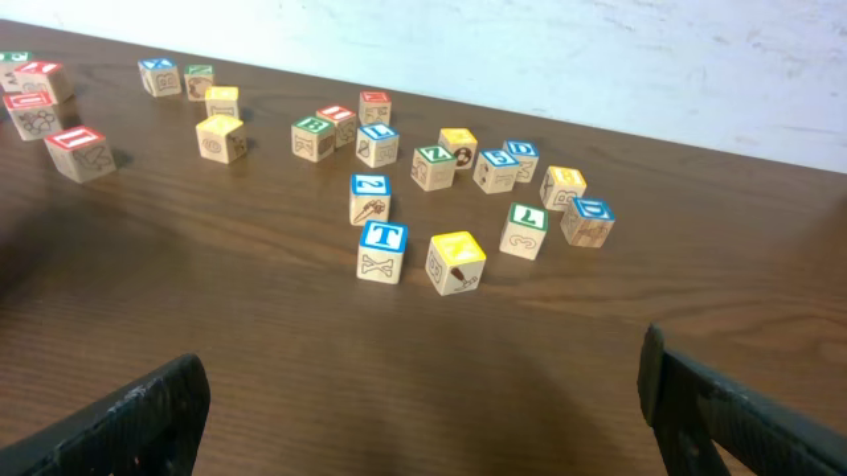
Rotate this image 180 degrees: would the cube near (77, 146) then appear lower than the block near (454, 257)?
yes
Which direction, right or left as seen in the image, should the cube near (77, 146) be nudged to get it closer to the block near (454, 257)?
right
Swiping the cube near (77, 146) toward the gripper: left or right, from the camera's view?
right
